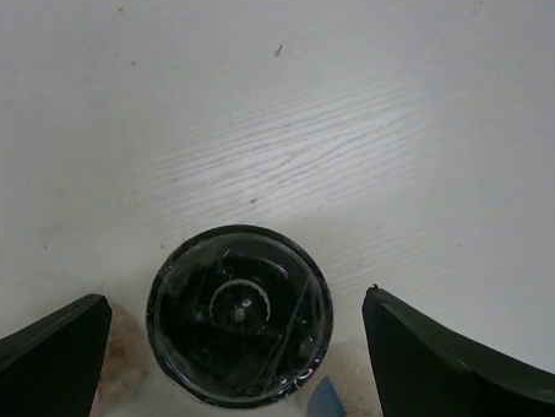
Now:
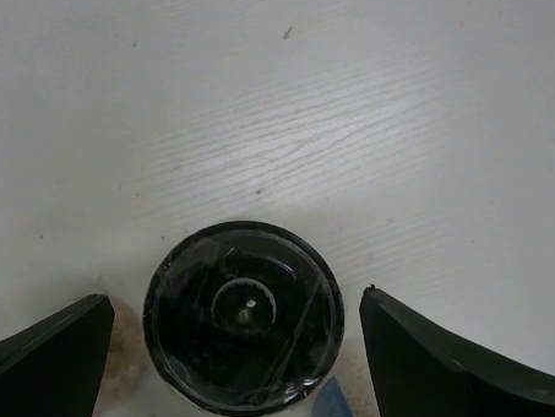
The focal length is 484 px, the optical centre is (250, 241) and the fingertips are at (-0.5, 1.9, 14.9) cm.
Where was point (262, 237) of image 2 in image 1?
[257, 240]
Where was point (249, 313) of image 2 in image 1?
[244, 311]
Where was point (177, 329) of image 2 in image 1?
[177, 326]
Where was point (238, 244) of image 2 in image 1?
[234, 246]
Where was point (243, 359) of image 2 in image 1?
[239, 354]
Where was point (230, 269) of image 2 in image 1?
[227, 270]
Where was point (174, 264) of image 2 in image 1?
[174, 266]
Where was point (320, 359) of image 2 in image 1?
[311, 353]
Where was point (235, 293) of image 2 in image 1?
[231, 293]
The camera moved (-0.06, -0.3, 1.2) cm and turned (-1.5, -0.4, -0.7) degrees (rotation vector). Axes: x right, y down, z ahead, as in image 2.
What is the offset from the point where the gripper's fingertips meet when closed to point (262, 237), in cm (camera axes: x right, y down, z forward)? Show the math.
Same point in image 1: (257, 240)
Lens distortion: small, but the shift is too small to rely on once the turn is undone
Depth ≈ 14.7 cm
Right of the camera = (x - centre x) · depth / focal length = (262 - 250) · 14.7 / 484 = 0.4 cm
Down from the camera = (y - centre y) · depth / focal length = (237 - 241) · 14.7 / 484 = -0.1 cm
From the fingertips = (right, down, depth) - fingertips = (0.4, -0.1, 14.7) - (-0.5, 1.9, 14.9) = (0.9, -2.0, -0.2) cm
Between the fingers? maybe
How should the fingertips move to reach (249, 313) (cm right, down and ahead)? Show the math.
Same point in image 1: (244, 311)
Lens distortion: small
With the camera's turn undone = (244, 311) rotated by (1.5, 0.4, 0.7) degrees = (247, 298)
Shift in y = 298 - 313 = -15 px
Pixels from centre = 298 - 241 = 57 px
Depth = (focal length · move down - pixels from centre · move ahead) / shift = (484 · (-0.3) - 57 · 1.2) / (-15) = (-145.2 - 68.4) / (-15) = -213.6 / (-15) = 14.2 cm
Right of the camera = (x - centre x) · depth / focal length = (249 - 250) · 14.2 / 484 = 0.0 cm
Down from the camera = (y - centre y) · depth / focal length = (313 - 241) · 14.2 / 484 = 2.1 cm
From the fingertips = (right, down, depth) - fingertips = (0.0, 2.1, 14.2) - (-0.5, 1.9, 14.9) = (0.5, 0.2, -0.7) cm
Between the fingers? yes
